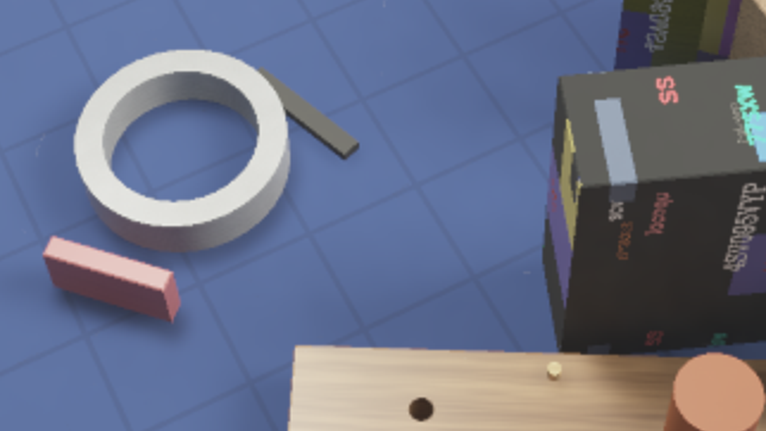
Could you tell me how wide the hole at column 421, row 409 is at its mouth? 0.4 in
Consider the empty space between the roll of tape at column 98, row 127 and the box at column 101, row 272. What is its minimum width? 0.9 in
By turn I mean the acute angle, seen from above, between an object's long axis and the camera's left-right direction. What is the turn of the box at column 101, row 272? 19°
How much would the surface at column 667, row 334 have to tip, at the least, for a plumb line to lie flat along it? 0°
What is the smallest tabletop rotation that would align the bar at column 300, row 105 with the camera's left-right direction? 43°
